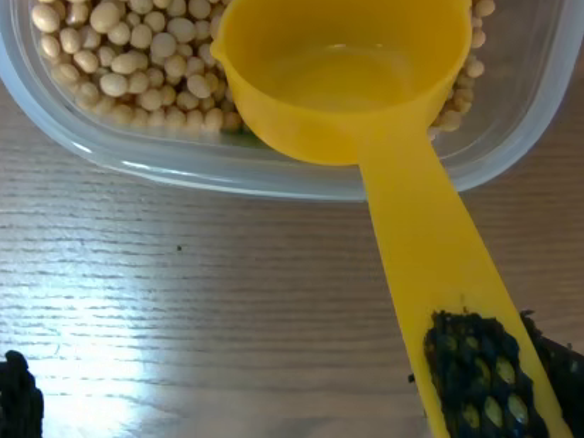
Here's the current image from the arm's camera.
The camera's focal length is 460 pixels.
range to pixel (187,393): 0.226 metres
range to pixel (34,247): 0.189 metres
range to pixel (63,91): 0.116 metres
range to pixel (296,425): 0.246 metres
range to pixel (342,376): 0.243 metres
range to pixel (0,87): 0.169 metres
